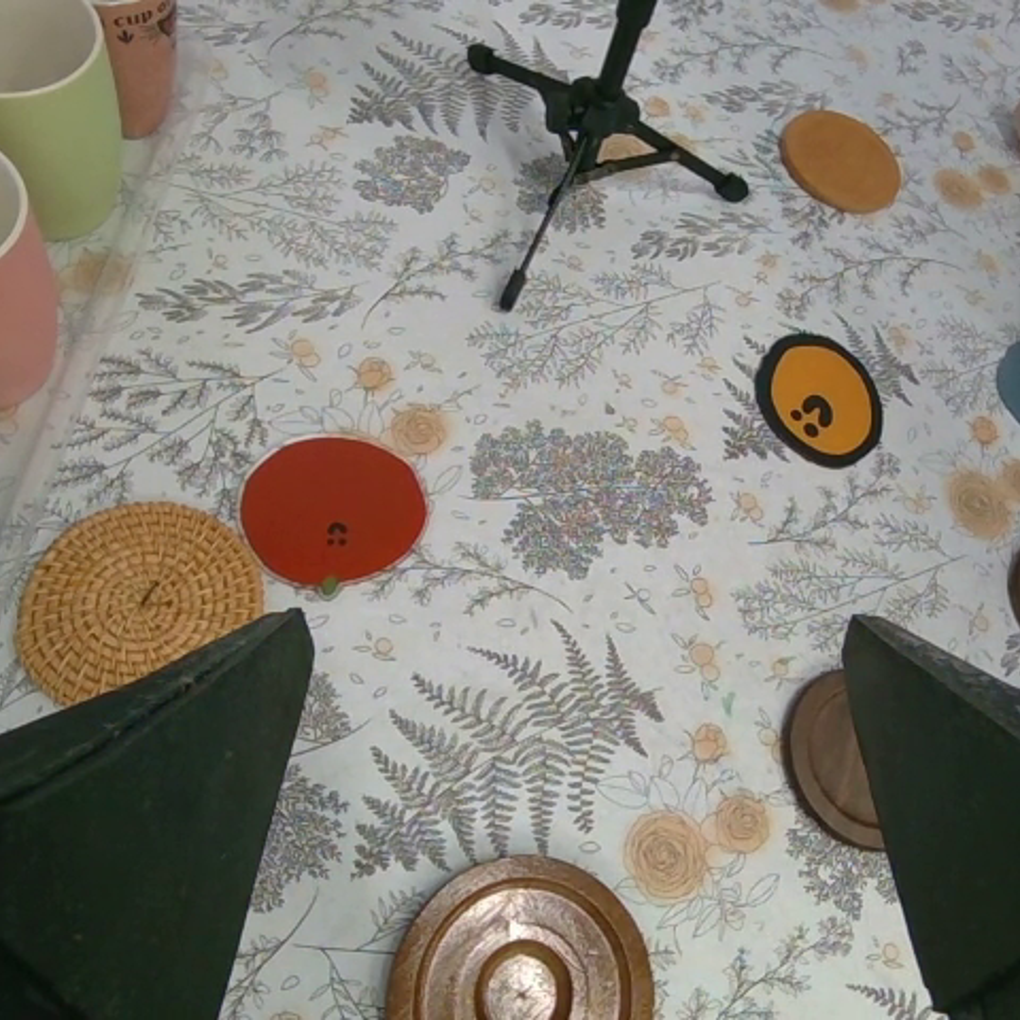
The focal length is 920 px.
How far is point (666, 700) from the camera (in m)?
0.443
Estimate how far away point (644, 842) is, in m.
0.413
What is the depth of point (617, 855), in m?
0.407
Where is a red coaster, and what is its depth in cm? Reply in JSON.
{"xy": [332, 511], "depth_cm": 43.6}
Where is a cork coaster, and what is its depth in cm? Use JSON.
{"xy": [139, 602], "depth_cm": 39.4}
